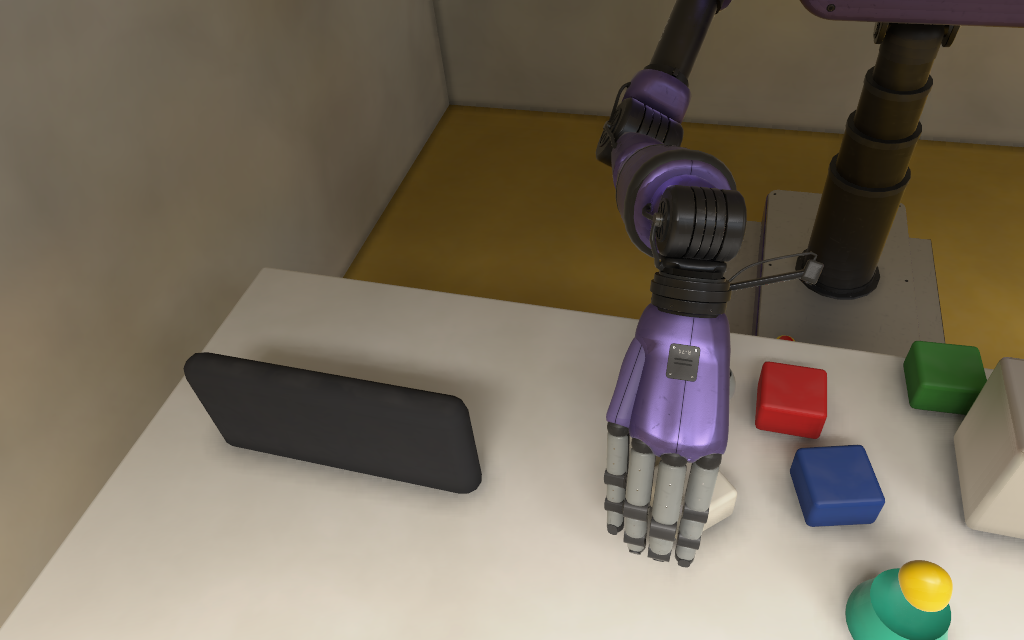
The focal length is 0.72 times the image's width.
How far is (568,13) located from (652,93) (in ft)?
5.650

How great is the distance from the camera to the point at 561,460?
107.6 centimetres

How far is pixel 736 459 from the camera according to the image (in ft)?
3.453

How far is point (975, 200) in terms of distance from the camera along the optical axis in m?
2.503

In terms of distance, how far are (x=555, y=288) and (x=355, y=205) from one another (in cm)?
74.1

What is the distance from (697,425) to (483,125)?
2.466 m

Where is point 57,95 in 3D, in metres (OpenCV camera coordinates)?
(-0.825, -0.408, 1.349)

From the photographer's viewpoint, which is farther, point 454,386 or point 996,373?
point 454,386

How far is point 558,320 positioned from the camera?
1.267 meters

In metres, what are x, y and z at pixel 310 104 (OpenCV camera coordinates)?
(-0.586, -0.627, 2.161)

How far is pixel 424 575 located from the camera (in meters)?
0.973

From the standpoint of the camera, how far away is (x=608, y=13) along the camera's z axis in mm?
2740

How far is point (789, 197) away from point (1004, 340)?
714 mm

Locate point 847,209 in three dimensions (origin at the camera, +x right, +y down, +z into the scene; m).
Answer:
(0.770, -0.254, 1.704)

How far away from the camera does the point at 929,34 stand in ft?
4.635

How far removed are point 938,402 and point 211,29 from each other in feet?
5.435

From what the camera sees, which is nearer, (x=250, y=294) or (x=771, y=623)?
(x=771, y=623)

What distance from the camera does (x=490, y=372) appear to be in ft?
3.938

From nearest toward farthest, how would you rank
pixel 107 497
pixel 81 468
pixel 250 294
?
1. pixel 107 497
2. pixel 250 294
3. pixel 81 468

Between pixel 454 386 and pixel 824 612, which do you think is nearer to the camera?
pixel 824 612

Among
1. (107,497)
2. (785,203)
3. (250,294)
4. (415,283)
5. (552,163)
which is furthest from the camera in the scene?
(552,163)

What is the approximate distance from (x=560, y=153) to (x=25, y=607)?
7.624 ft

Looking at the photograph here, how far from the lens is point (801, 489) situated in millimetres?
978
